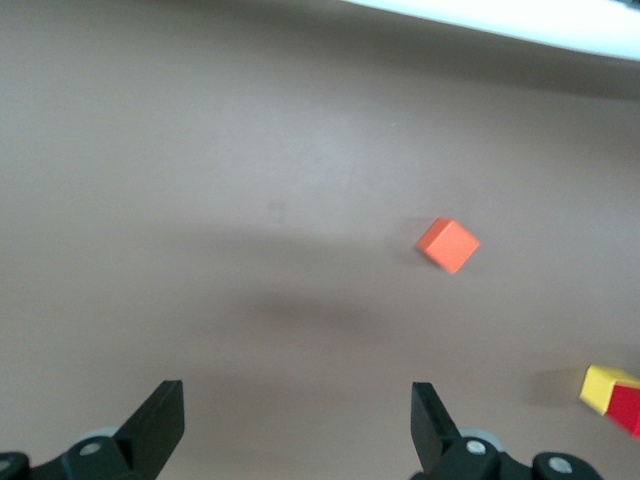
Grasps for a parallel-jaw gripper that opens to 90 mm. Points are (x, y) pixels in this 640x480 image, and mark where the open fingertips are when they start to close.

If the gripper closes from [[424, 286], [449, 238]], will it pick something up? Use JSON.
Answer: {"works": false, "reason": "finger_hits_object"}

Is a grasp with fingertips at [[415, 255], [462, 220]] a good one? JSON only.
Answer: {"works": true}

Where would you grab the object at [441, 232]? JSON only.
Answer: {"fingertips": [[422, 264], [465, 219]]}

